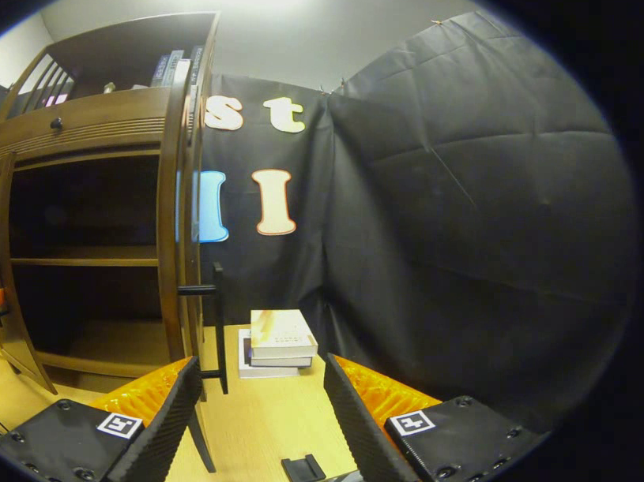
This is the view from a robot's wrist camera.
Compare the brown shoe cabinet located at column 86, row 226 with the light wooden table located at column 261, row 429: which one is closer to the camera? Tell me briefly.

The light wooden table, I think.

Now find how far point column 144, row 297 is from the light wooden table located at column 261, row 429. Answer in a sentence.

My estimate is 563 mm.

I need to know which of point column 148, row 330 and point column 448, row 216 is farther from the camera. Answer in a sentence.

Point column 448, row 216 lies farther out.

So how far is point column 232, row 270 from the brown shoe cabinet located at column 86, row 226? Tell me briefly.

Straight line: 681 mm.

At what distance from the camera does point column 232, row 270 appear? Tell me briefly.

1083 mm.

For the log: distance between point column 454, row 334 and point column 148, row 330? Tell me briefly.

Around 918 mm, point to point.

